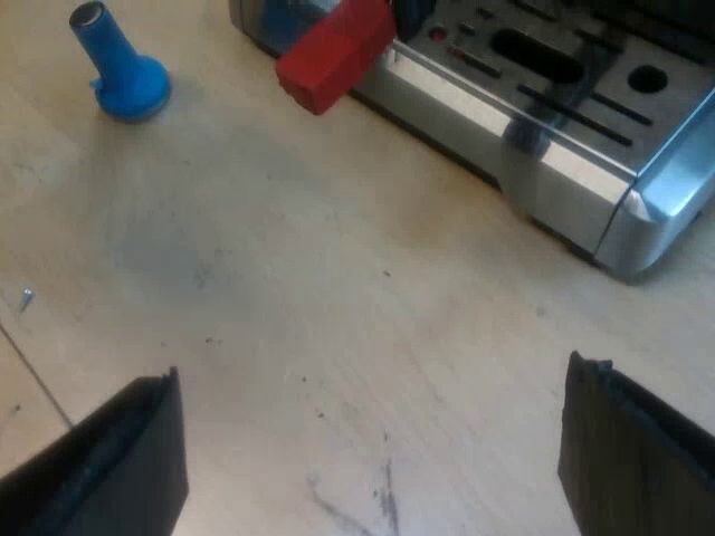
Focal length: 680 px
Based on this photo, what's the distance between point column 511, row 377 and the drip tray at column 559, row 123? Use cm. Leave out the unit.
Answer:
12.9
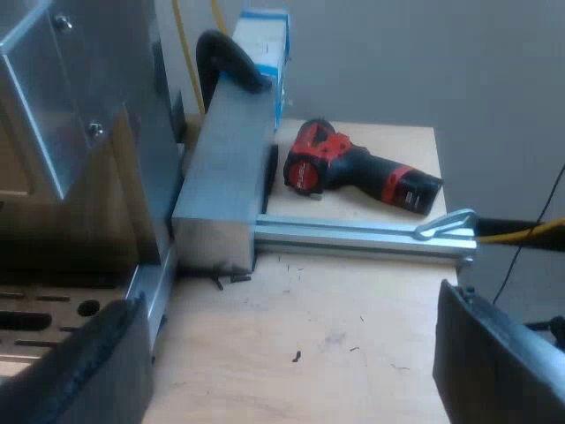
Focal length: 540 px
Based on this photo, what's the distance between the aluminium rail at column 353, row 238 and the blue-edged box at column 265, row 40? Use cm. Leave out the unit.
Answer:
38.6
